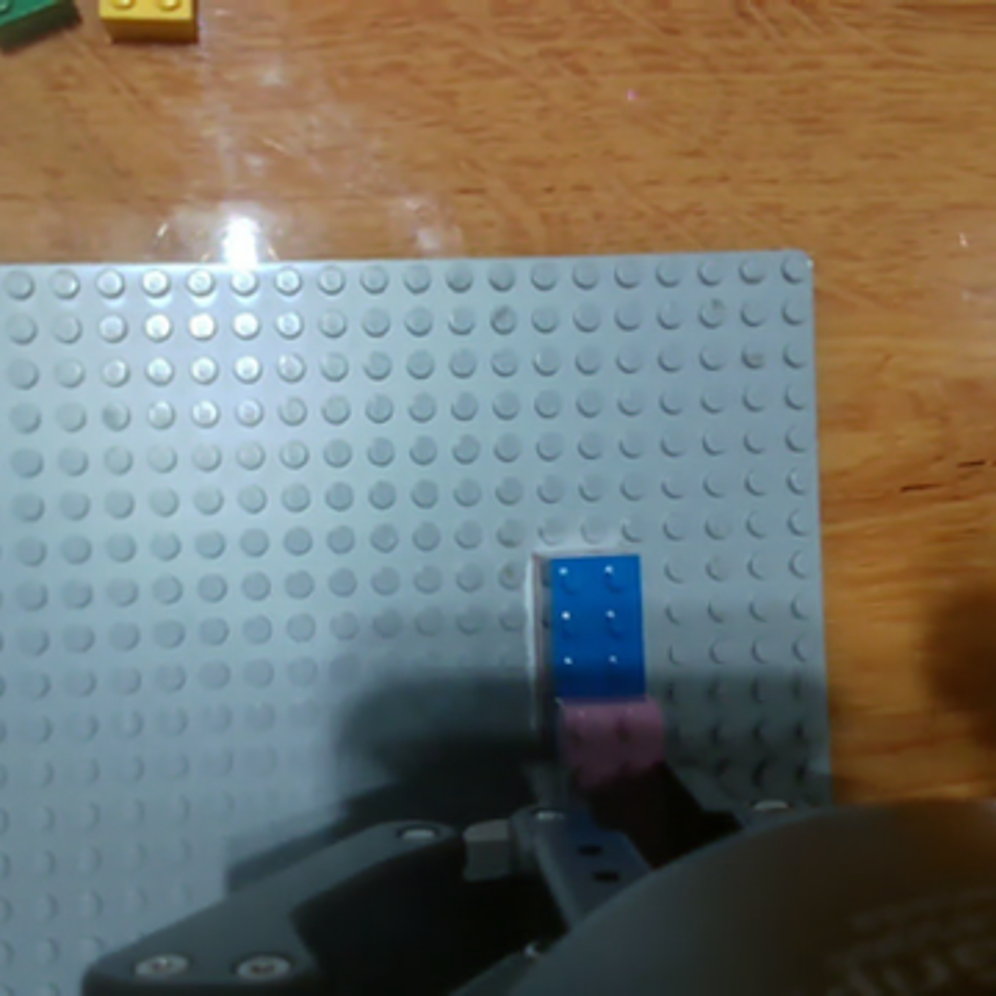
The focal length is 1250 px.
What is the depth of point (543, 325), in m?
0.234
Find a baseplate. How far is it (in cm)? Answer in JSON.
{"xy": [17, 554], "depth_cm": 22.6}
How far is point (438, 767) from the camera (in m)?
0.232
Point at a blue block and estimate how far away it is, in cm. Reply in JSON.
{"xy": [596, 582], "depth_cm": 21.7}
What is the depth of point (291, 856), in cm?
22.9
